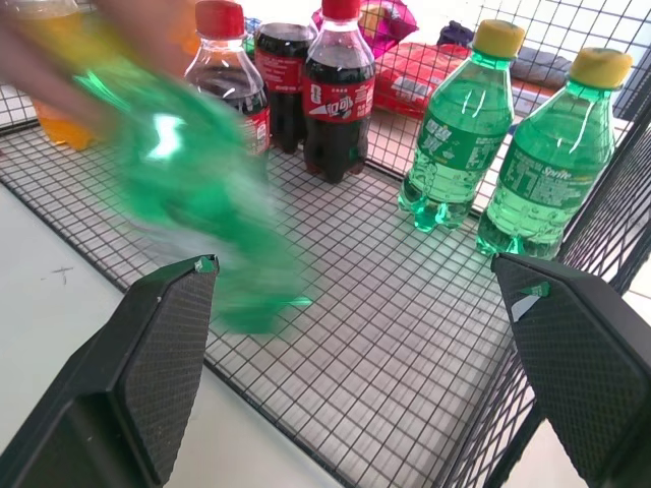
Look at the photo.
Query: For this image, determine the depth of the point at (65, 266).
A. 114.7 centimetres
B. 45.4 centimetres
C. 72.2 centimetres
D. 28.6 centimetres
Result: D
Query: Any idea how far the point at (539, 263) is from the point at (354, 169)?
A. 21.4 centimetres
B. 31.8 centimetres
Result: B
Query: Estimate the distance between the camera and the point at (17, 228).
A. 59.2 centimetres
B. 31.0 centimetres
Result: B
Query: How far does the camera sit from the point at (564, 196)?
A. 13.5 centimetres
B. 105.1 centimetres
C. 53.0 centimetres
D. 26.7 centimetres
Result: D
